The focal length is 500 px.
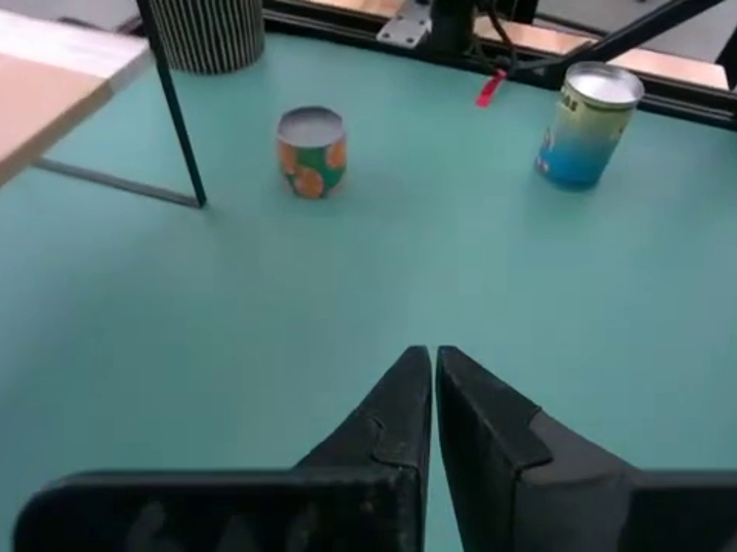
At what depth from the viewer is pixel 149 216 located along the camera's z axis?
17.14 inches

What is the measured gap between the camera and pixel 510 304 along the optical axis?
39.0cm

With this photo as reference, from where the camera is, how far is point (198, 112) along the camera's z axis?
1.756 ft

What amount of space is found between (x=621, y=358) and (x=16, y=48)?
45.8cm

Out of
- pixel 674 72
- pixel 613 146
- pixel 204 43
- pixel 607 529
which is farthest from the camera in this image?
pixel 674 72

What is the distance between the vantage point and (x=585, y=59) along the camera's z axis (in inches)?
22.10

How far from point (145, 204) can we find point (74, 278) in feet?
0.293

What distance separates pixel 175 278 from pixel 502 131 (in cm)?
36.7

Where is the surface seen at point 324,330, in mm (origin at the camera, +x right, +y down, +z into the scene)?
(-32, 40, 369)

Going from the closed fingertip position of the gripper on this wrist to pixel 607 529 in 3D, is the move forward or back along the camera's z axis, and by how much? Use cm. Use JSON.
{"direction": "back", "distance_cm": 7.0}

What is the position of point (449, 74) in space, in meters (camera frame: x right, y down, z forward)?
(0.099, -0.247, 0.606)

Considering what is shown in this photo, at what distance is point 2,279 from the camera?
38.9cm

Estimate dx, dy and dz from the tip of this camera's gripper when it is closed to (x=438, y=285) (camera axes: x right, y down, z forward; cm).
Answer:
(4.2, -1.2, 29.1)

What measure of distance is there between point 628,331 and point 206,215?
0.362m

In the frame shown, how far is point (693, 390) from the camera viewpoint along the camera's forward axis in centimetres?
34.8

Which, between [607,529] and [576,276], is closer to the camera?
[607,529]

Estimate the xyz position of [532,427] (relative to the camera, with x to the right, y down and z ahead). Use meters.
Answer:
(0.023, 0.021, 0.067)

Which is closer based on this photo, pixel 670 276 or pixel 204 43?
pixel 670 276

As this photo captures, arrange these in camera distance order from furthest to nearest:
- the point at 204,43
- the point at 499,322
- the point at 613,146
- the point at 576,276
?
the point at 204,43 > the point at 613,146 > the point at 576,276 > the point at 499,322

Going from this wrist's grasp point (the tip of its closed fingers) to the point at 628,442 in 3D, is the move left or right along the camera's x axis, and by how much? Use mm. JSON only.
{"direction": "right", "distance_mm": 159}

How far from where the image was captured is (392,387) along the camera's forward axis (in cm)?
8.2

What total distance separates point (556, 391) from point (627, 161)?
0.300m

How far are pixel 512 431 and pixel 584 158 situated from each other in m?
0.448

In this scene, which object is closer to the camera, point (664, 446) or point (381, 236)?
point (664, 446)

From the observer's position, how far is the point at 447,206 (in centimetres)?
45.9

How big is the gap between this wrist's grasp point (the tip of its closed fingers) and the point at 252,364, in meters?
0.262

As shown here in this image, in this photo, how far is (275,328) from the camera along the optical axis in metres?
0.368
